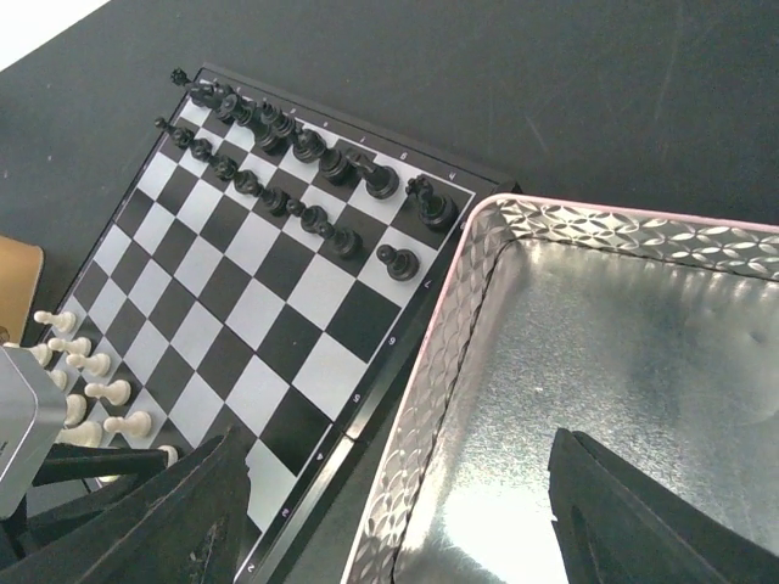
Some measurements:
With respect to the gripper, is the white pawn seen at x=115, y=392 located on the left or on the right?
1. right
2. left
2
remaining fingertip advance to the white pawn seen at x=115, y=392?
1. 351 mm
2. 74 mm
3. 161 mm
3
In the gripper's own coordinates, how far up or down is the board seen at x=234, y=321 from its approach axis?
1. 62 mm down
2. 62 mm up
1
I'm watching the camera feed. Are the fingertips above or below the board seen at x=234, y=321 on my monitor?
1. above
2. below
2
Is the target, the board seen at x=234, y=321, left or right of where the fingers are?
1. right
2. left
2
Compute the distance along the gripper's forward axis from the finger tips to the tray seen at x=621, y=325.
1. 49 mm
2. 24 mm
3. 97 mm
3
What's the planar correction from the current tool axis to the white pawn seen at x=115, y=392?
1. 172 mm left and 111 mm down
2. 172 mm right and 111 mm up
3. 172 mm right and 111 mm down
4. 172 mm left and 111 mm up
1
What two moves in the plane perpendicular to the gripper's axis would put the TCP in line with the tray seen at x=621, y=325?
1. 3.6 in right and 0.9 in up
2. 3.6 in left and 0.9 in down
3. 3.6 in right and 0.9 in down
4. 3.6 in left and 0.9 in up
3
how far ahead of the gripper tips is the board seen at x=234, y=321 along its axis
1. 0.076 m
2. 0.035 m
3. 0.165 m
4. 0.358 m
3
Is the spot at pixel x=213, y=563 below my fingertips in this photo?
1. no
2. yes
2
